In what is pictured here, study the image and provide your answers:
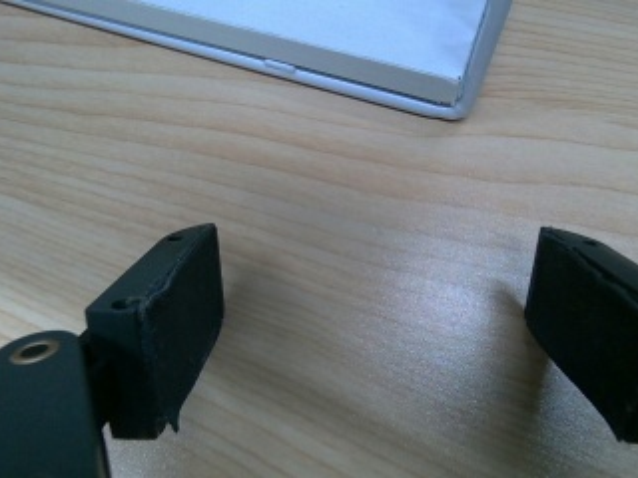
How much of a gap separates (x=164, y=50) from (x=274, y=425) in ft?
0.410

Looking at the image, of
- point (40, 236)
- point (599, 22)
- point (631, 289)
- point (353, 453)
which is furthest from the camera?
point (599, 22)

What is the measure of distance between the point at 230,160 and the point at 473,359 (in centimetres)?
8.4

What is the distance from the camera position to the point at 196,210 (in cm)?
11.8

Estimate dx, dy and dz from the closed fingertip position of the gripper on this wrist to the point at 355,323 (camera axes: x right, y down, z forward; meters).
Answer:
(-0.006, 0.014, -0.010)

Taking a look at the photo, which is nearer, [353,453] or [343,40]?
[353,453]

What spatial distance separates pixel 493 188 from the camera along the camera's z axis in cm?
11.9

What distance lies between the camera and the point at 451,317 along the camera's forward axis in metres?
0.102

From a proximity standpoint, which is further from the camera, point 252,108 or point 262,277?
point 252,108

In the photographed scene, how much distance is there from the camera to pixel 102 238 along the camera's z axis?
11.6 cm

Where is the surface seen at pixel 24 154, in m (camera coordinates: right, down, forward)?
(-0.085, -0.025, 0.129)

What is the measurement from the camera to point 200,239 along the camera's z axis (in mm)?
85

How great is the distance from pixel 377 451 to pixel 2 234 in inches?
4.30

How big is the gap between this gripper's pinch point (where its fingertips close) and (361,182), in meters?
0.024

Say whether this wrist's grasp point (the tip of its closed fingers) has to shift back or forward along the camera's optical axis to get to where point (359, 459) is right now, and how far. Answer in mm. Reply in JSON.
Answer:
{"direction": "back", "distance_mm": 23}

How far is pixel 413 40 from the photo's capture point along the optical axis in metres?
0.123

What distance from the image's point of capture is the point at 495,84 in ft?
0.451

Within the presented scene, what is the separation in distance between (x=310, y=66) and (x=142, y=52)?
0.060m

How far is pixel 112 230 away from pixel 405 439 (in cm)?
8.9

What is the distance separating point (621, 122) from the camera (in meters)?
0.129

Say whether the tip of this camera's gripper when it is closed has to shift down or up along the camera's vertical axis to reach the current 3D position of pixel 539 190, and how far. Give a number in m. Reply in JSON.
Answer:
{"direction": "up", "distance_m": 0.020}

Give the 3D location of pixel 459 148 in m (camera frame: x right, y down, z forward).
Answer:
(0.041, -0.027, 0.126)

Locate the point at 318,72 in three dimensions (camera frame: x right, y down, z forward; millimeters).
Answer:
(0, -51, 133)

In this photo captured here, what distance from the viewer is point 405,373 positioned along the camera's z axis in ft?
0.316

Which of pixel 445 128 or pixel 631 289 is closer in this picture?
pixel 631 289

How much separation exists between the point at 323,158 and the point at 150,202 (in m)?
0.049

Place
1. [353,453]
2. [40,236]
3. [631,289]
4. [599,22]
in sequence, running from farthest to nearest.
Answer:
[599,22]
[40,236]
[353,453]
[631,289]
